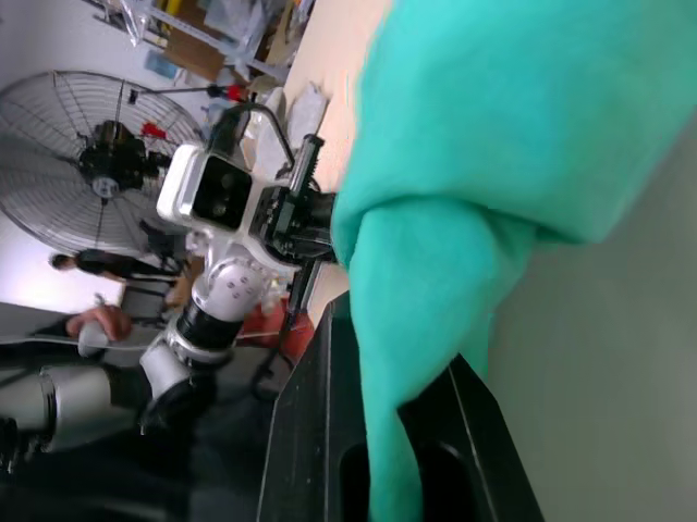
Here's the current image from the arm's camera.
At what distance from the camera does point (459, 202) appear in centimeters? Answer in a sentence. Point (459, 202) appears at a camera distance of 6.3 cm.
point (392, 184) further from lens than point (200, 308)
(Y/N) N.
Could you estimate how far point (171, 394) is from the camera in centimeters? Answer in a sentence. The distance from the camera to point (171, 394) is 39.4 cm.
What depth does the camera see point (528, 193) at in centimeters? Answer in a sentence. Measured from the camera, point (528, 193) is 6.6 cm away.
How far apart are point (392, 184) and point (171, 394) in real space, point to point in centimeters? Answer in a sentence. A string stretched from point (392, 184) to point (171, 394) would measure 39.5 cm.
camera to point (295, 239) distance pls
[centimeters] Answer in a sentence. The scene depth at point (295, 239) is 27.8 cm.
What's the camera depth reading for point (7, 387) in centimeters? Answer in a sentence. Point (7, 387) sits 33.8 cm from the camera.
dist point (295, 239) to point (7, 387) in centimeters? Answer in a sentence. The distance from point (295, 239) to point (7, 387) is 27.3 cm.
